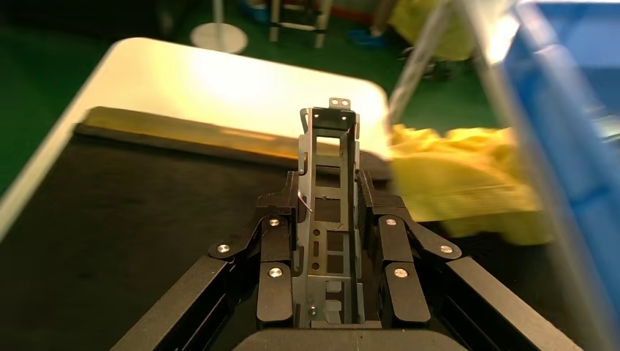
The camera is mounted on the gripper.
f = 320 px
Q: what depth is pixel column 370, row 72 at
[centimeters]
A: 205.8 cm
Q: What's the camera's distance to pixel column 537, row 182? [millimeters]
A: 253 mm
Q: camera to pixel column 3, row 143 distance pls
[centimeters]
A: 137.4 cm
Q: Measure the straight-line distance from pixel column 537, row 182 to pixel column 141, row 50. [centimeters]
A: 67.7 cm
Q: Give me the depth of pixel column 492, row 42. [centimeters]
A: 34.1 cm
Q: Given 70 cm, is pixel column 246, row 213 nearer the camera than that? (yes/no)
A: yes
